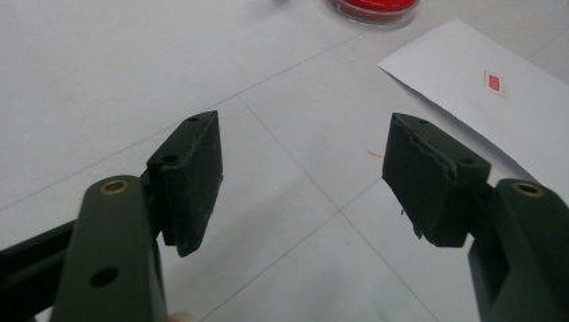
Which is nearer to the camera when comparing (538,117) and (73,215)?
(73,215)

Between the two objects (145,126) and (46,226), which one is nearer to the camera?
(46,226)

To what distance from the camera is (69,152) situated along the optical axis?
0.144 meters

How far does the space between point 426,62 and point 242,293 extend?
0.191m

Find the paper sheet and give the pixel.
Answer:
(469, 101)

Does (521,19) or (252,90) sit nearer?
(252,90)

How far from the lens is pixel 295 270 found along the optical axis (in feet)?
0.416

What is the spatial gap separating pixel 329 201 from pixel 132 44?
0.160 m

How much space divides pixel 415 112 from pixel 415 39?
73mm

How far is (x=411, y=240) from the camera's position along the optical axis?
139 mm

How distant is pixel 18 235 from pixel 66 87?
0.085 metres

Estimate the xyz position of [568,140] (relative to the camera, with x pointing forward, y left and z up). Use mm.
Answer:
(175, -173, 12)

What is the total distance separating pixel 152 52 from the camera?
0.185 m

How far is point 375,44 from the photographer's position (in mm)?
210

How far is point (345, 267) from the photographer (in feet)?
0.424

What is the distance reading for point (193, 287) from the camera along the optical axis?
11.9 centimetres

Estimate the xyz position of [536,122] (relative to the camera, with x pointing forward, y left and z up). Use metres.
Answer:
(0.180, -0.158, 0.024)

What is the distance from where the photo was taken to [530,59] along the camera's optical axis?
0.218m
